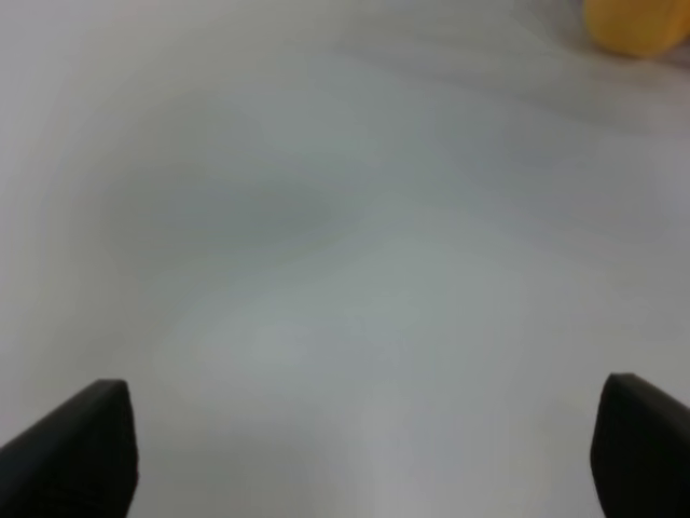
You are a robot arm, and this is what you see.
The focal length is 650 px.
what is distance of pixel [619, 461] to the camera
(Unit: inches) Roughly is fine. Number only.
4

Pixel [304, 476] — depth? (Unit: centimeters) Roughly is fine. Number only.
35

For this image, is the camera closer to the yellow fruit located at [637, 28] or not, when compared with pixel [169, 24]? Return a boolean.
True

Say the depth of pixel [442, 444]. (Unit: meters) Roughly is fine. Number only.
0.36

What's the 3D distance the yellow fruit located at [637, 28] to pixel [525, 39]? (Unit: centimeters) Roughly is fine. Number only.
9

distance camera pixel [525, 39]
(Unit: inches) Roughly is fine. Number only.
20

